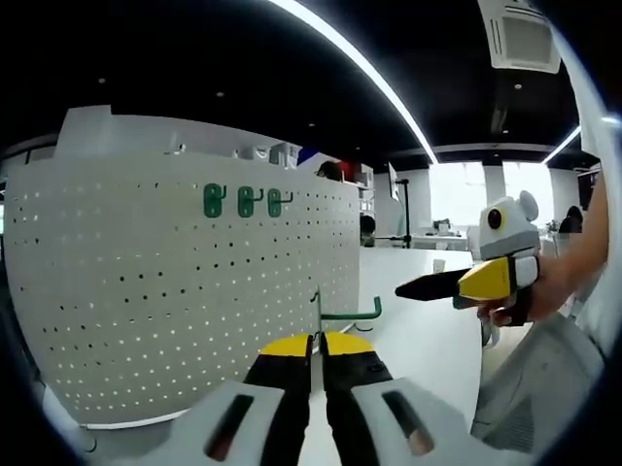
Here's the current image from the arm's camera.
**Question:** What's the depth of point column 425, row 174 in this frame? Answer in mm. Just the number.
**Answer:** 5045

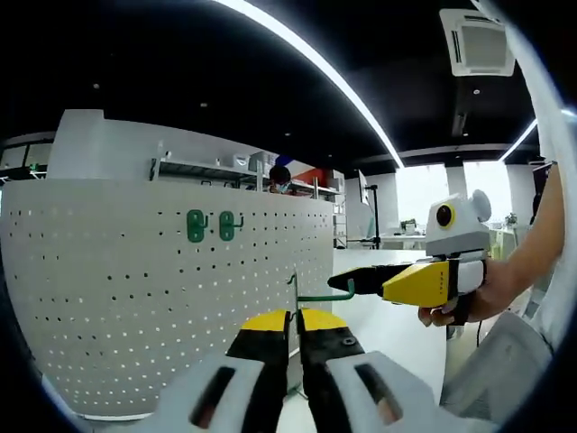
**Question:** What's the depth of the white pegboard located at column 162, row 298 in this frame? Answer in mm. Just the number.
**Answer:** 192

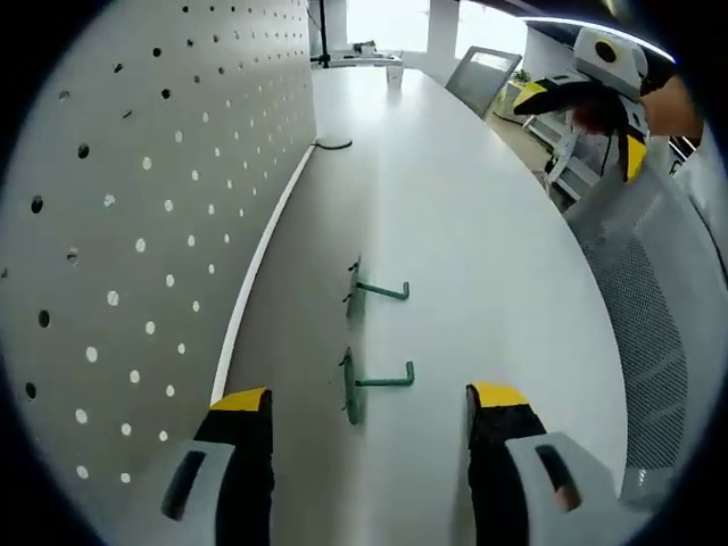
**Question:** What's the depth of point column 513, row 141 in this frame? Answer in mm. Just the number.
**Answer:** 2228

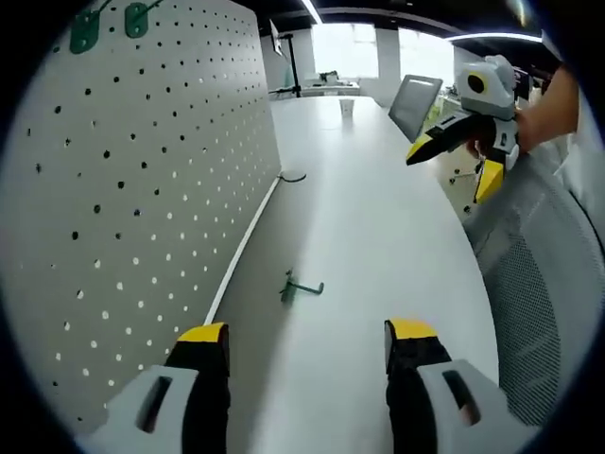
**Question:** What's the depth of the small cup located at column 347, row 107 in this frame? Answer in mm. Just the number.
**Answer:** 783

